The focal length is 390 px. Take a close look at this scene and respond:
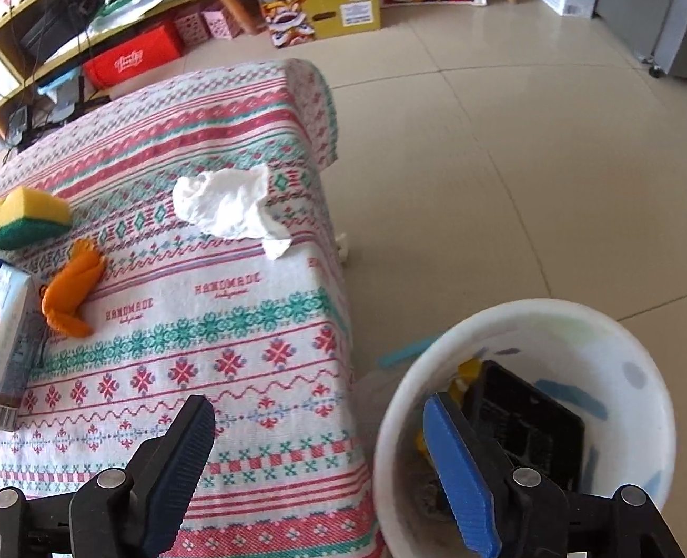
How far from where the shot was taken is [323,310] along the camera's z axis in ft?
0.73

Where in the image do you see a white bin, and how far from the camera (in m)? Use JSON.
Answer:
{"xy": [636, 361], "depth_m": 0.187}

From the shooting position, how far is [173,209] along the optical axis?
256mm

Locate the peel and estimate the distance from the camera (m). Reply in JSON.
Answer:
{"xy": [71, 290], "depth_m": 0.218}

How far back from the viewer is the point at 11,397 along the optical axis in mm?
200

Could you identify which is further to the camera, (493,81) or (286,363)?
(493,81)

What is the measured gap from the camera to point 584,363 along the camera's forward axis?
0.23 metres

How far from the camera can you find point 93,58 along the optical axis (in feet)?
2.65

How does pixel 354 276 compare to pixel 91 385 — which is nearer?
pixel 91 385

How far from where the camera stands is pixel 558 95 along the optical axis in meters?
0.70

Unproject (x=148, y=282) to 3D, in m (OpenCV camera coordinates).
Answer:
(-0.127, 0.002, 0.234)

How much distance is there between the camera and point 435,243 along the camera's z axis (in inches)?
23.08

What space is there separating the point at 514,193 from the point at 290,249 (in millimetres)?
505

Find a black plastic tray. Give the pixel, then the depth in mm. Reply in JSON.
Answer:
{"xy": [531, 424], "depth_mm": 248}

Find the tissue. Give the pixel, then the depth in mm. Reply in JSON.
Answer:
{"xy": [231, 206], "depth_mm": 217}

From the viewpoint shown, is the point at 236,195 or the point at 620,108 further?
the point at 620,108

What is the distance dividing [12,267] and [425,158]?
0.62 meters

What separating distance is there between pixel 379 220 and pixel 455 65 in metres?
0.46

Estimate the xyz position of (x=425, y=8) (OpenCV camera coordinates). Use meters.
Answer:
(0.237, -0.750, 0.881)

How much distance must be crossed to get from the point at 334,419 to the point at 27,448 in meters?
0.23

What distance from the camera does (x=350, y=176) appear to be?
2.153 feet
